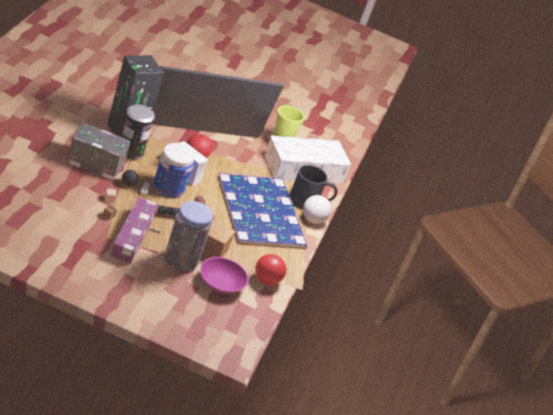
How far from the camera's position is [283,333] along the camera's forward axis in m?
3.780

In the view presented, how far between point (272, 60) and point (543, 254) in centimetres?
113.4

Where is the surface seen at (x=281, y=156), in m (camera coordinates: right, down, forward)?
(0.012, -0.127, 2.842)

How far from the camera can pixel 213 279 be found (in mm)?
2500

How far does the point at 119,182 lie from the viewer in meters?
2.674

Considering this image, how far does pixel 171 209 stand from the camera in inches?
102.92

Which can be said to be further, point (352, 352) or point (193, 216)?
point (352, 352)

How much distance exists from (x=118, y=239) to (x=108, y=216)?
0.116 metres

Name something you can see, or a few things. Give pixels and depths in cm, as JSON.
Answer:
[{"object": "laptop", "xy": [214, 102], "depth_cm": 285.7}, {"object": "box", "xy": [304, 153], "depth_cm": 288.2}]

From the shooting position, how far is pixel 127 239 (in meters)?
2.467

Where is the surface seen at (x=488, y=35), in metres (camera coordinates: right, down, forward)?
(1.113, -0.904, 6.037)

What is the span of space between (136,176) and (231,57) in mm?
739

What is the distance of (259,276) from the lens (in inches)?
99.07

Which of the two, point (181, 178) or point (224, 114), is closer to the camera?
point (181, 178)

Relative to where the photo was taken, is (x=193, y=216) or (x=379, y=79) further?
(x=379, y=79)

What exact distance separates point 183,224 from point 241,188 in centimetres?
37.7

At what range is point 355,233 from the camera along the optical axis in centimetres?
432.8

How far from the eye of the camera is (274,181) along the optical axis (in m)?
2.840
